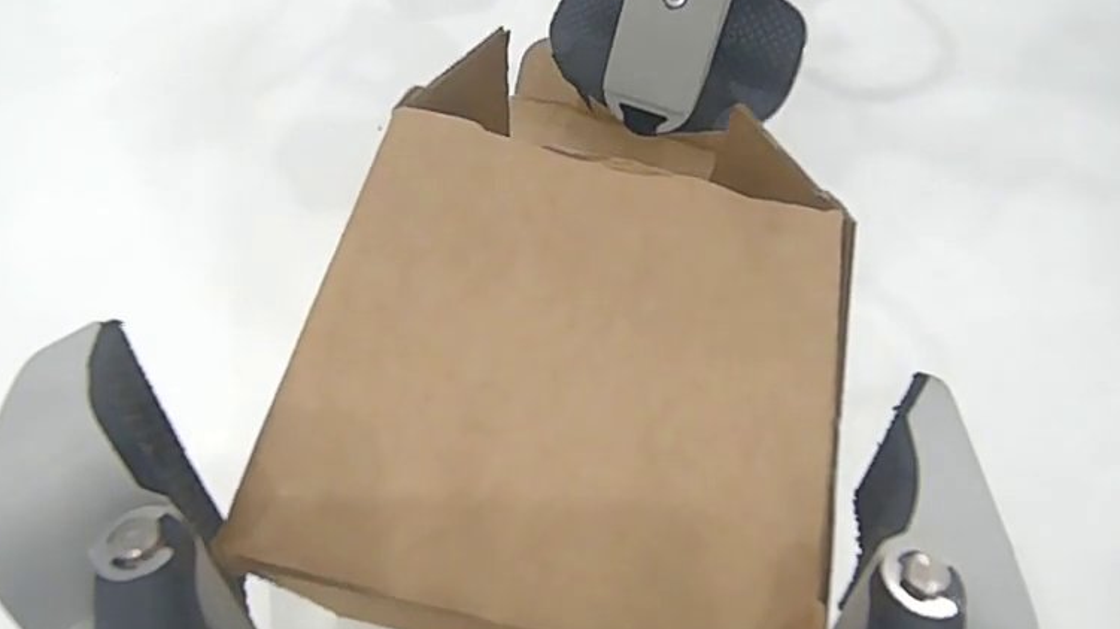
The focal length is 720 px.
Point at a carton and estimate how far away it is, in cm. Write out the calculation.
Pixel: (557, 395)
Edge pixels: (320, 287), (833, 468)
Apparent span = sqrt((833 - 320)^2 + (468 - 287)^2) = 544 px
Actual span: about 7.9 cm
Depth = focal length * actual span / apparent span = 720 * 7.9 / 544 = 10.5 cm
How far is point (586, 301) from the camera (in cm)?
10.7
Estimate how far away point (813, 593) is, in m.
0.093
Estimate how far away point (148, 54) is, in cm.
23.2
